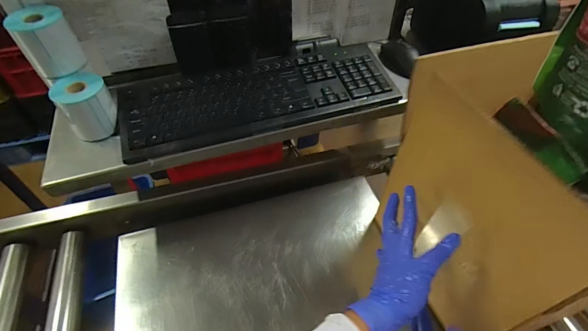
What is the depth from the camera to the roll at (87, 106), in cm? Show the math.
Opposite edges: (66, 76), (109, 137)
Real span across the line of sight: about 11.3 cm
Span in the image = sqrt((109 - 66)^2 + (137 - 76)^2) = 75 px
Focal length: about 330 px
Distance from the camera = focal length * real span / span in the image = 330 * 11.3 / 75 = 49.7 cm
